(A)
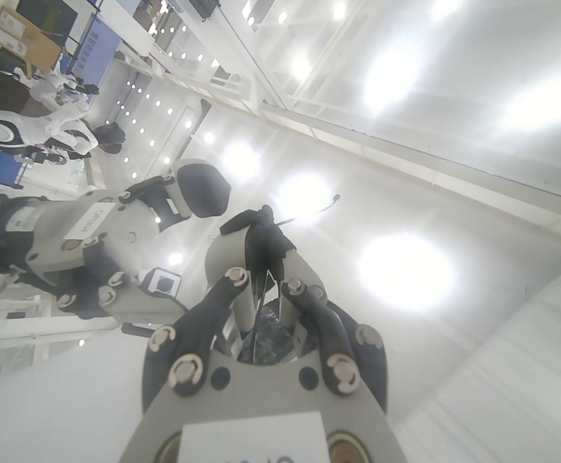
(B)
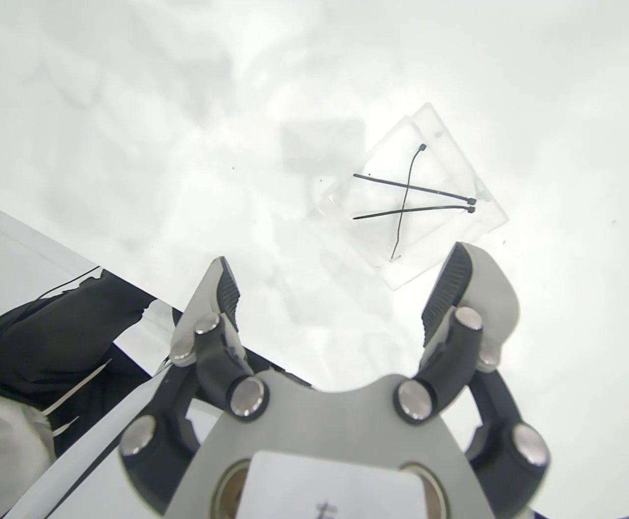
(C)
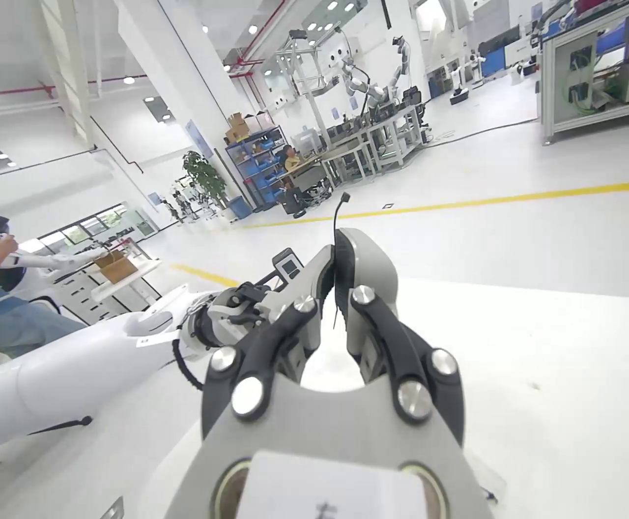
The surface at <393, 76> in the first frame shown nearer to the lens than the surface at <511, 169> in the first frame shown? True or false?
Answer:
false
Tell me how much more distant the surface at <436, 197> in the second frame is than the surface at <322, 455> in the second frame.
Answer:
0.13 m
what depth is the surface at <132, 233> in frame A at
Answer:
0.14 m
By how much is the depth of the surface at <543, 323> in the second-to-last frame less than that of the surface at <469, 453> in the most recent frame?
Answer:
0.05 m
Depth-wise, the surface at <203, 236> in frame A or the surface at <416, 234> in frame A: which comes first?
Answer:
the surface at <416, 234> in frame A
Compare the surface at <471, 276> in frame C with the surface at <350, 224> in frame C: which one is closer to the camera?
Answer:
the surface at <471, 276> in frame C
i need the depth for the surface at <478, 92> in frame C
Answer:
5.19 m
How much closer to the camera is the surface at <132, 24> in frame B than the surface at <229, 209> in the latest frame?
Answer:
5.38 m
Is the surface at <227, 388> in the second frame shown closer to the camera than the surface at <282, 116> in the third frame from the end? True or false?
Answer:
true
